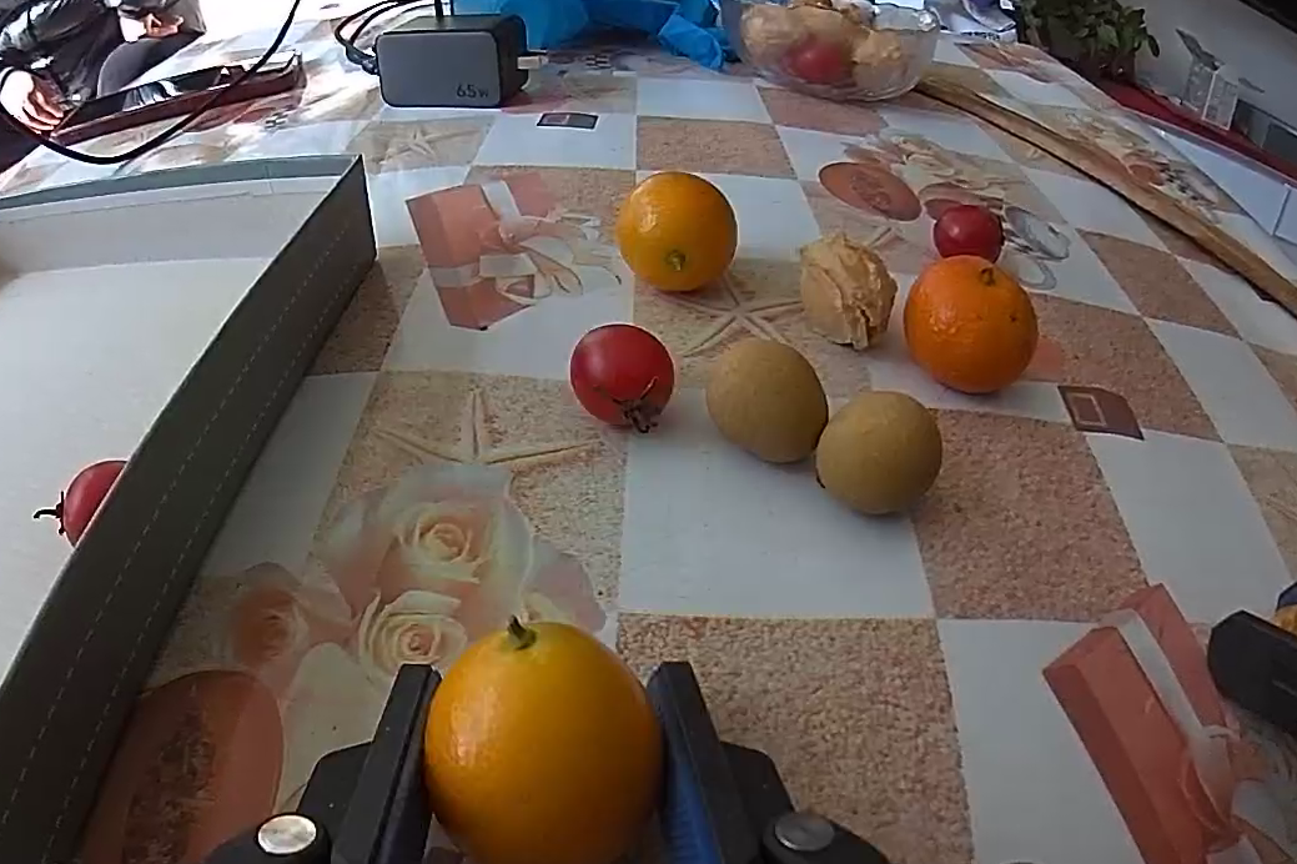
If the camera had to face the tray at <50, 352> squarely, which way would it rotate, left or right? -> left
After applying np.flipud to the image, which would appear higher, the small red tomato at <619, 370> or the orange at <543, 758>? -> the orange
